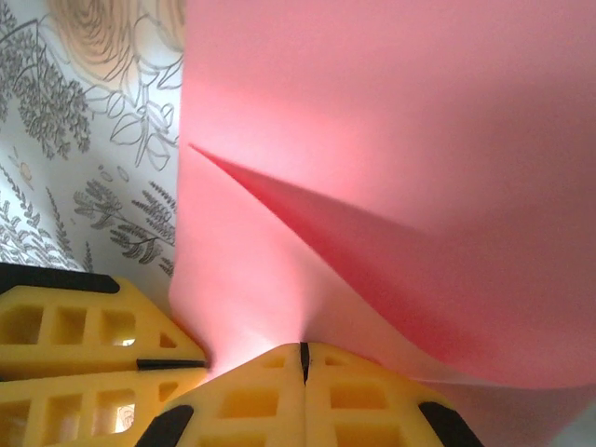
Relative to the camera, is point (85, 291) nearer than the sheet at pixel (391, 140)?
no
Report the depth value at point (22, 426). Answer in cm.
8.8 cm
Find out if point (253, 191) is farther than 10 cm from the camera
no
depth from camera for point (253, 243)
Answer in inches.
3.6 in
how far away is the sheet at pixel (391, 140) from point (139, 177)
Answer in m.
0.078 m
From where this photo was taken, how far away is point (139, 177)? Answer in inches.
4.3 in
